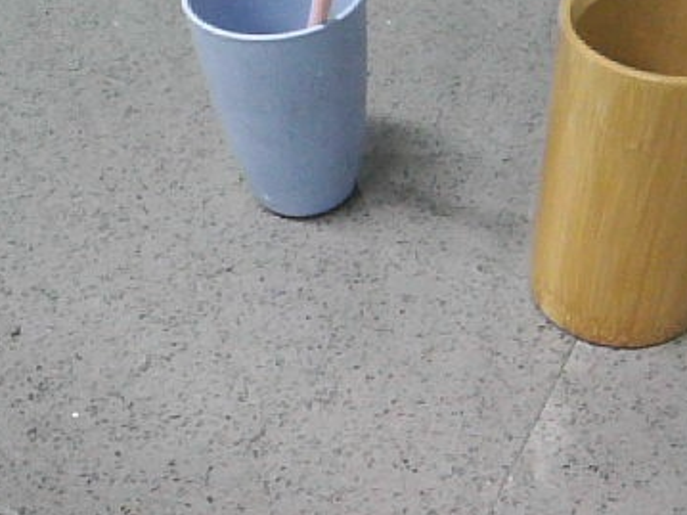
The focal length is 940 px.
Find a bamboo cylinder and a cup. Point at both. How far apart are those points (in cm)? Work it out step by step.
Bamboo cylinder: pixel (676, 48), depth ≈ 37.3 cm
Cup: pixel (288, 81), depth ≈ 39.3 cm
Difference across the image ≈ 15.5 cm
Depth difference = 39.3 - 37.3 = 2.0 cm
Straight-line distance = sqrt(difference across the image^2 + depth difference^2) = sqrt(15.5^2 + 2.0^2) = 15.6 cm
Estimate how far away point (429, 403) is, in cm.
39.5
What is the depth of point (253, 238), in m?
0.462
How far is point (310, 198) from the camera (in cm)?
45.5
